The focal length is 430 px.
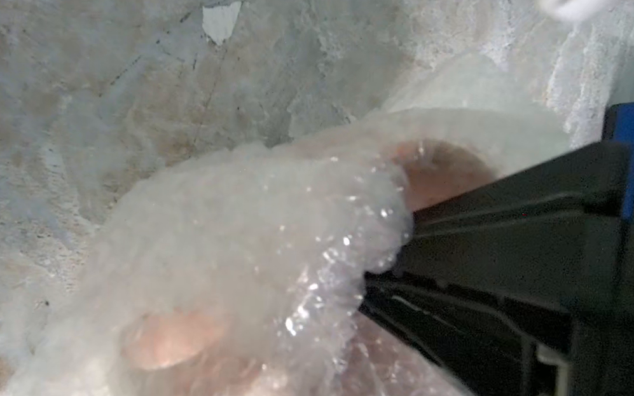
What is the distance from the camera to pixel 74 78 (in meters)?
0.155

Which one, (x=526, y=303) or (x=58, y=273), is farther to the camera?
(x=58, y=273)

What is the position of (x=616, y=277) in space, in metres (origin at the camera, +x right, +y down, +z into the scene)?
(0.058, 0.015, 0.091)

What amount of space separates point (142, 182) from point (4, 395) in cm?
9.2

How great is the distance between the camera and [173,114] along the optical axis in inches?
6.89

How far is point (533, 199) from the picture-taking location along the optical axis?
11.5cm

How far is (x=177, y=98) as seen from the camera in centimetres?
17.5

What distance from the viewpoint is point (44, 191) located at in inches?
5.95

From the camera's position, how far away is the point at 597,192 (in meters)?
0.107

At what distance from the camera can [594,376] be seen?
9.2 centimetres

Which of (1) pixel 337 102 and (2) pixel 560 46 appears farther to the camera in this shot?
(2) pixel 560 46

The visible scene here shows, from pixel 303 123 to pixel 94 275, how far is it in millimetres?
112

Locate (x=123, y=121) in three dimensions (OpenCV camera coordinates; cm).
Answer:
(-7.8, -2.9, 16.5)

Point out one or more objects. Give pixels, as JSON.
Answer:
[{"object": "mug", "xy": [170, 346]}]

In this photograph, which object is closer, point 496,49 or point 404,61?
point 404,61

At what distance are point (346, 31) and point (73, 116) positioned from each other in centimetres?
13.3

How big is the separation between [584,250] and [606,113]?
0.966ft

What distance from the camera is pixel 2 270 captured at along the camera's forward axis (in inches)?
5.70
